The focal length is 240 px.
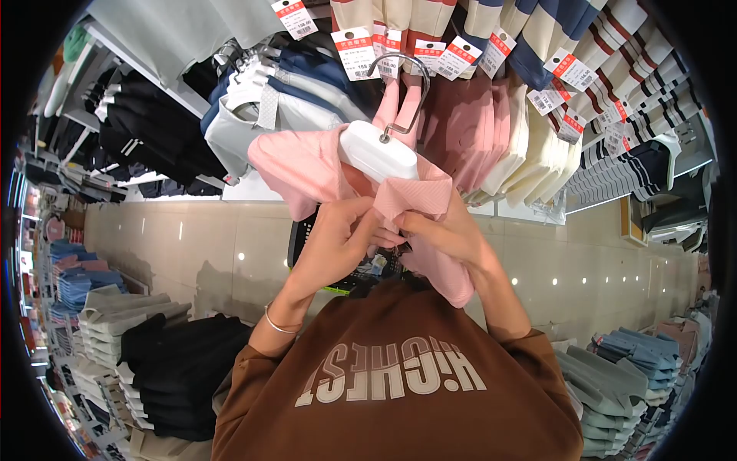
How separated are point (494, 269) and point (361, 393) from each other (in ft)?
0.65

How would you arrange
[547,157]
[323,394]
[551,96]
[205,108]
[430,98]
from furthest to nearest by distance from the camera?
[430,98] → [205,108] → [547,157] → [551,96] → [323,394]

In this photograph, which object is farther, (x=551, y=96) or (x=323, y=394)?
(x=551, y=96)

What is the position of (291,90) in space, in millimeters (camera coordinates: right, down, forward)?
(-175, -347, 463)

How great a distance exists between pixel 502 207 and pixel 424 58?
49.12 inches

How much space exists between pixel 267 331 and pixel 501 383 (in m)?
0.29

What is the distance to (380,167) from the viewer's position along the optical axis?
0.797 feet

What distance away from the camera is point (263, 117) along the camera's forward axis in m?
0.48

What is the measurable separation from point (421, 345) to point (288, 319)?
165 millimetres

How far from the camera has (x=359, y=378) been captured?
0.659ft

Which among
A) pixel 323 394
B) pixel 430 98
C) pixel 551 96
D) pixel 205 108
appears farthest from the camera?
pixel 430 98

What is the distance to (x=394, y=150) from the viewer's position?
222mm

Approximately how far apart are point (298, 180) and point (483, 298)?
0.989 feet

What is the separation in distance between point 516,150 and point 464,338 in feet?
1.46

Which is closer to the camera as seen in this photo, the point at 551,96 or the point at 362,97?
the point at 551,96

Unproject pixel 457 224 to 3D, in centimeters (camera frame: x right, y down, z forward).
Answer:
(10.0, -1.3, 24.0)

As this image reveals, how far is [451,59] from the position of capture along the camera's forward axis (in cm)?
26.8

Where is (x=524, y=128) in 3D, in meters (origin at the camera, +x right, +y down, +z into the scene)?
(0.381, -0.258, 0.423)

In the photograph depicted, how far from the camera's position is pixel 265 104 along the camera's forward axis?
44.0cm

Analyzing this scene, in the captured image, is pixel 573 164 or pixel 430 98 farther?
pixel 430 98

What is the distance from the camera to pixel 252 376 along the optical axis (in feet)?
0.78

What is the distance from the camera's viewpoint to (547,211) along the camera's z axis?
1204 mm

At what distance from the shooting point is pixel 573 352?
0.83 meters
